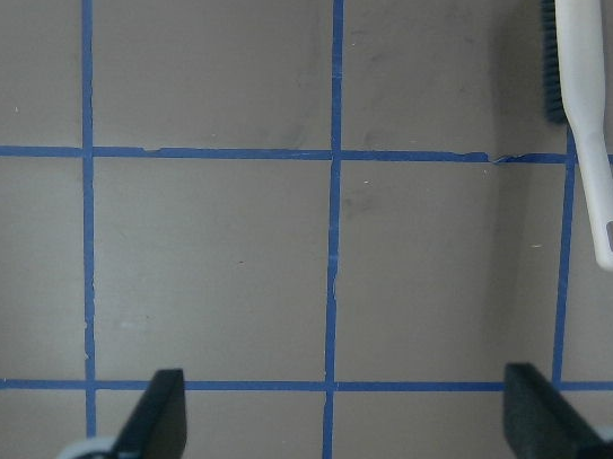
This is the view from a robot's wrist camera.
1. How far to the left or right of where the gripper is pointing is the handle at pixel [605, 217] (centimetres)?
right 25.1 centimetres
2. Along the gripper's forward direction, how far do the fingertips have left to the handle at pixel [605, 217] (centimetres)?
29.5 centimetres
